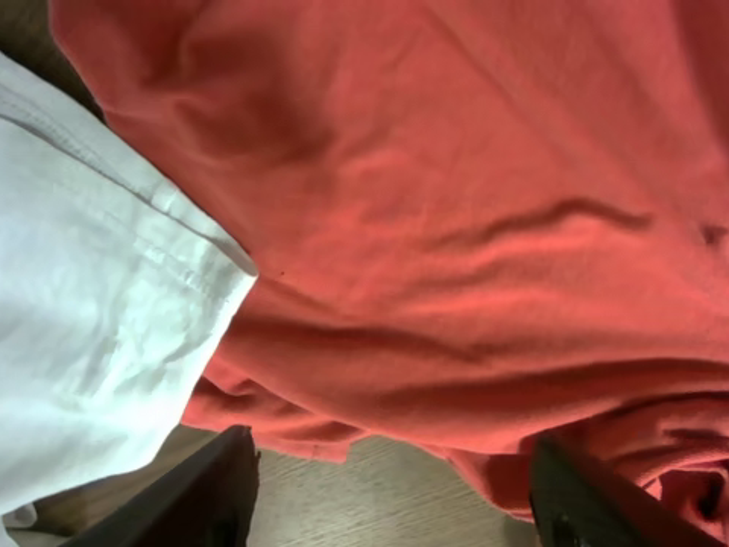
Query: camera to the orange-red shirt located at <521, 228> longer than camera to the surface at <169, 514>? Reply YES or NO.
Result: YES
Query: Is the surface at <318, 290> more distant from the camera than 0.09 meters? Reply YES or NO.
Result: YES
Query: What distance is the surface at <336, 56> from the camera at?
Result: Depth: 16 centimeters.
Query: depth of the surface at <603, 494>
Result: Its depth is about 6 centimeters.
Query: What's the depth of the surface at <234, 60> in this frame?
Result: The depth is 17 centimeters.
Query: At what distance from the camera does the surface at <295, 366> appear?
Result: Its depth is about 22 centimeters.
